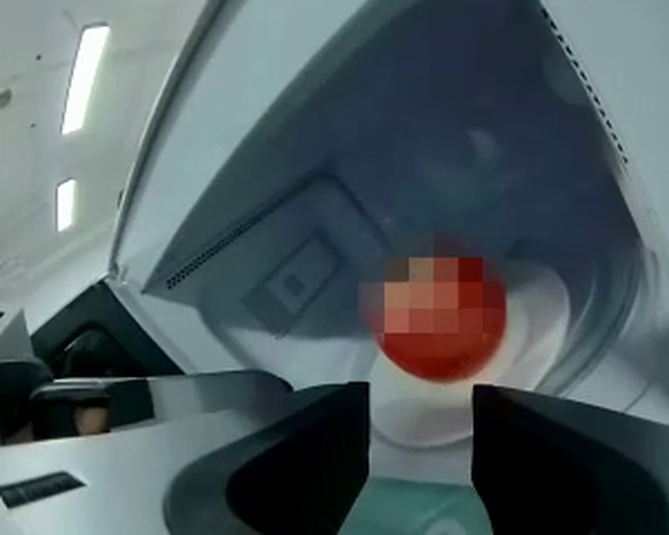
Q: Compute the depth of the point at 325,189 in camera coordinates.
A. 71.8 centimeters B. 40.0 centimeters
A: B
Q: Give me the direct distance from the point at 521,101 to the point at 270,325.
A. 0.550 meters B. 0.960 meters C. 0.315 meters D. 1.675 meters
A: C
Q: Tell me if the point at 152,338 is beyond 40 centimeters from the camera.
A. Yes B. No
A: B
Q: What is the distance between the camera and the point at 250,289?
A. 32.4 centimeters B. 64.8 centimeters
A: A
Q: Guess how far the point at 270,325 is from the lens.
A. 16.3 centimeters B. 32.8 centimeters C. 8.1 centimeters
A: B
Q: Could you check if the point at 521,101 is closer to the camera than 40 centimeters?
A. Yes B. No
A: A
